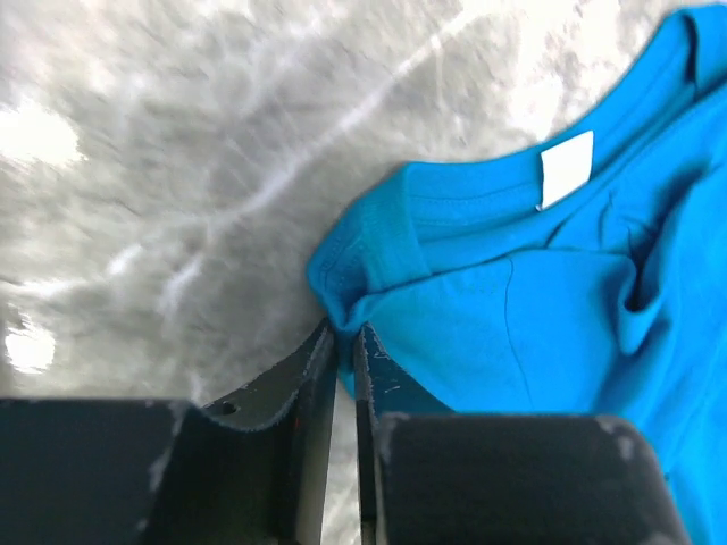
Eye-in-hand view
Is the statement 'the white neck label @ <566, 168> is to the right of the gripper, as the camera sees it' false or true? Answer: true
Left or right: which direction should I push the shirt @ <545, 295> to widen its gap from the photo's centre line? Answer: right
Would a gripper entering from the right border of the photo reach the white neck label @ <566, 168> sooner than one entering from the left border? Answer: yes
